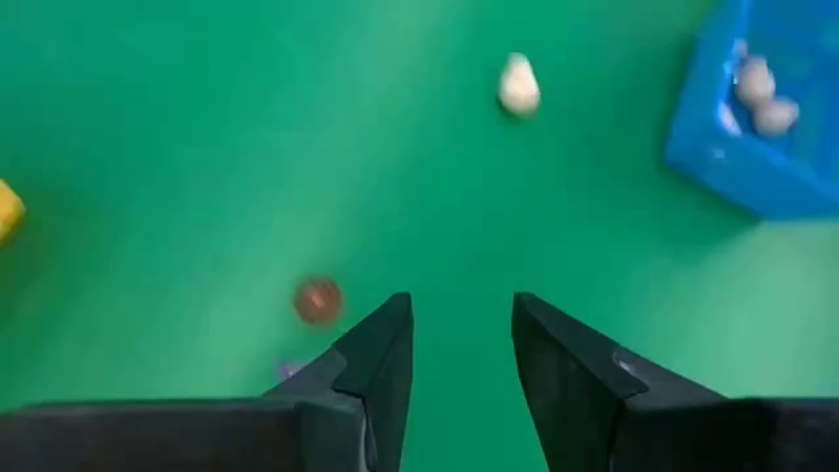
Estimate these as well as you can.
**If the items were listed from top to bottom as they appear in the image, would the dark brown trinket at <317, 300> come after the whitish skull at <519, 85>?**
yes

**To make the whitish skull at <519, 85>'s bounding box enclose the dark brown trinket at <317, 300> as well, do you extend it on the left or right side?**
left

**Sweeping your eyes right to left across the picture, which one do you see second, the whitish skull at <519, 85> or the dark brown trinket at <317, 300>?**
the dark brown trinket

